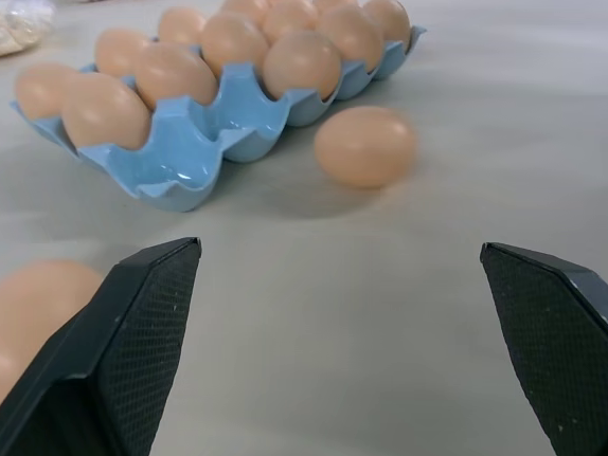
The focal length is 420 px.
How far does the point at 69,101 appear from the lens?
0.667ft

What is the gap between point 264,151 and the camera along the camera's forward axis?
21.6 cm

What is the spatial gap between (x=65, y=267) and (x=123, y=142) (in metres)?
0.09

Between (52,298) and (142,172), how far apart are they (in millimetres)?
93

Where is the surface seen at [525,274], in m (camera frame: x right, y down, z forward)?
(0.045, 0.009, 0.083)

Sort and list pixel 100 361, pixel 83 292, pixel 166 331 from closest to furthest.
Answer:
1. pixel 100 361
2. pixel 166 331
3. pixel 83 292

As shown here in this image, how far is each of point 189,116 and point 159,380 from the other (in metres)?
0.16

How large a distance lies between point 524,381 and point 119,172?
17.5 cm

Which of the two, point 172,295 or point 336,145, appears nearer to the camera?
point 172,295

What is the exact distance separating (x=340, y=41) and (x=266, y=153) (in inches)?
3.26

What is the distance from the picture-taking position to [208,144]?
0.683ft

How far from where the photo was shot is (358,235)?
0.18 metres

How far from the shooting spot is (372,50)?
9.96 inches

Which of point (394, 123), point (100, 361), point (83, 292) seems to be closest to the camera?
point (100, 361)

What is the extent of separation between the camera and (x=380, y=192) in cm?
20.6

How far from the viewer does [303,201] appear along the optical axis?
0.676ft

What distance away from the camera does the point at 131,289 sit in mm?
69

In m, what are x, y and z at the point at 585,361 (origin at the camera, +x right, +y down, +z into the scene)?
(0.045, 0.021, 0.065)

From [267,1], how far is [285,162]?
0.14 meters

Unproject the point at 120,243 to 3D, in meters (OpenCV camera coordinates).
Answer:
(-0.086, 0.007, 0.196)

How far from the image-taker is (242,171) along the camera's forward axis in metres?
0.23

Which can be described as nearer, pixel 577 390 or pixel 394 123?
pixel 577 390
